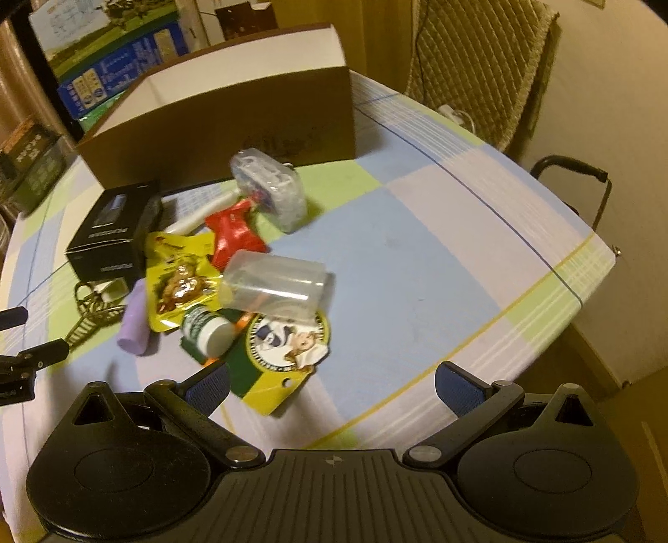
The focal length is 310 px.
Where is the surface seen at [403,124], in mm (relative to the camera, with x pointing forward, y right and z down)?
(365, 92, -217)

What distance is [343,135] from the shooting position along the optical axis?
306 millimetres

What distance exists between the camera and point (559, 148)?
59.4 cm

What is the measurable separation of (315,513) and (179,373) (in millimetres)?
227

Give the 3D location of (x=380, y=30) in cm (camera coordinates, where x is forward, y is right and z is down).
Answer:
(71.1, 14.7, -79.7)

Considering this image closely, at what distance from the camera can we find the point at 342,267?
26.2 centimetres

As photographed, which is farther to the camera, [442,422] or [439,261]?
[439,261]

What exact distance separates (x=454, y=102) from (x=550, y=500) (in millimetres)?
957

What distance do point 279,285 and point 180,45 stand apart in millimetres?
528

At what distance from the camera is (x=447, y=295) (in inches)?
9.26

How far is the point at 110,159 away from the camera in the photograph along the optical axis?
28.4 cm

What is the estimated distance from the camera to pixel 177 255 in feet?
0.88

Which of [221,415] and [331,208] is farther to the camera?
[331,208]

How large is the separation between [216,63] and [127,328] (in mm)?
445

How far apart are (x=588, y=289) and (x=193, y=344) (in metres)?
0.34

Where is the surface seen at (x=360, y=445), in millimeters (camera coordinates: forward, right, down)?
(187, 18, 104)

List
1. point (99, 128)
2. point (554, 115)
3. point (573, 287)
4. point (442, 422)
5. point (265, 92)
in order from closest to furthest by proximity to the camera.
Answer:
point (442, 422)
point (573, 287)
point (265, 92)
point (99, 128)
point (554, 115)

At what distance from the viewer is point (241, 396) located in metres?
0.21

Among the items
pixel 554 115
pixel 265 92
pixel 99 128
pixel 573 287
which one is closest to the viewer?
pixel 573 287

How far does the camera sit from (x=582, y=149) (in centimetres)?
52.7

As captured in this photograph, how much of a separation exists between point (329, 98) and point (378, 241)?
0.493 feet

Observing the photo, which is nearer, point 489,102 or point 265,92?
point 265,92

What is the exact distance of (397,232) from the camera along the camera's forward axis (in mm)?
274
